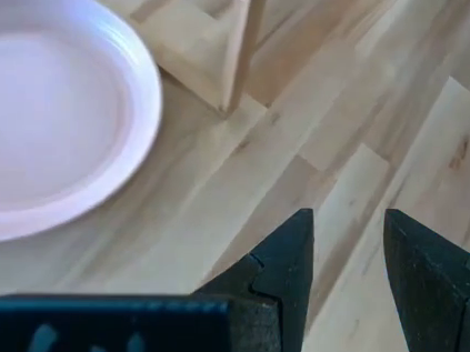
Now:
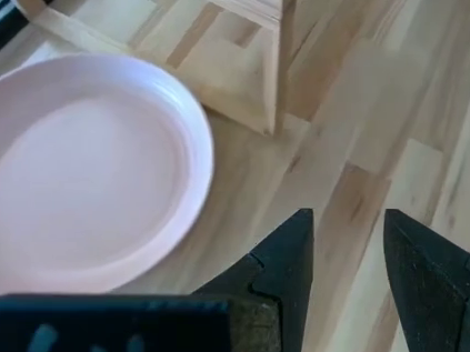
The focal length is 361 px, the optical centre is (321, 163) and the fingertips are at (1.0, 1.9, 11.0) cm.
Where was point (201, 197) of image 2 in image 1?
[137, 161]
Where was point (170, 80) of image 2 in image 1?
[127, 31]
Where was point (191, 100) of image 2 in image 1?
[146, 56]
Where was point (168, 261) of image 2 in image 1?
[89, 217]
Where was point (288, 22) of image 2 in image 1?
out of view
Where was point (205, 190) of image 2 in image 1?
[142, 155]
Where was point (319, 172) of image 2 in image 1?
[266, 159]
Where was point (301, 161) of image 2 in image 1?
[250, 145]
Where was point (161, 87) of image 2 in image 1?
[116, 36]
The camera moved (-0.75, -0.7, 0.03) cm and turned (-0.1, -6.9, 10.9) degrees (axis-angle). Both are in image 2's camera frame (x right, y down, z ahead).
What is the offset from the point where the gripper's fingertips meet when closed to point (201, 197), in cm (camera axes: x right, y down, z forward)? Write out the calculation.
In image 1: (137, 161)
Lens distortion: small
Without the rotation = (137, 161) rotated by (0.1, 6.9, -10.9) degrees = (191, 190)
Parallax in x = 191 − 201 = -10 px
Pixels from centre = 191 − 321 = -130 px
Depth = (focal length × move right − pixels from centre × move ahead) / parallax = (361 × (-0.75) − (-130) × 0.03) / (-10) = (-270.75 − (-3.9)) / (-10) = -266.85 / (-10) = 26.7 cm
Right of the camera = (x − centre x) × depth / focal length = (201 − 321) × 26.7 / 361 = -8.9 cm
Down from the camera = (y − centre y) × depth / focal length = (197 − 163) × 26.7 / 361 = 2.5 cm
Offset = (right, down, depth) − fingertips = (-8.9, 2.5, 26.7) − (1.0, 1.9, 11.0) = (-9.9, 0.6, 15.7) cm
Between the fingers? no
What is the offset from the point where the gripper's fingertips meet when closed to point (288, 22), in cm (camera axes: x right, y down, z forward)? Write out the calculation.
In image 1: out of view, so can't triangulate
Estimated depth ≈ 19.2 cm
Right of the camera = (x − centre x) × depth / focal length = (288 − 321) × 19.2 / 361 = -1.8 cm
Down from the camera = (y − centre y) × depth / focal length = (22 − 163) × 19.2 / 361 = -7.5 cm
Offset = (right, down, depth) − fingertips = (-1.8, -7.5, 19.2) − (1.0, 1.9, 11.0) = (-2.8, -9.4, 8.2) cm
Between the fingers? no
